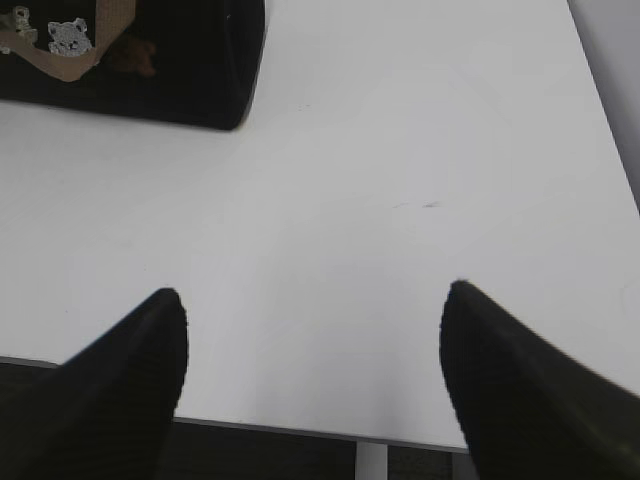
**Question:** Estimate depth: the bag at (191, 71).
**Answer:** approx. 0.363 metres

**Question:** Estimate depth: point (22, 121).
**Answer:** approx. 0.400 metres

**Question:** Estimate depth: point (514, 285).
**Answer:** approx. 0.352 metres

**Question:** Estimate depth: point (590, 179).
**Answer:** approx. 0.408 metres

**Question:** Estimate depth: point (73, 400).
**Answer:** approx. 0.073 metres

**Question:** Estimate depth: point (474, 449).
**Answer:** approx. 0.103 metres

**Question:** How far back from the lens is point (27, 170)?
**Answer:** approx. 0.377 metres

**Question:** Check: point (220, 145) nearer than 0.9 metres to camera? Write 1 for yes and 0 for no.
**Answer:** 1

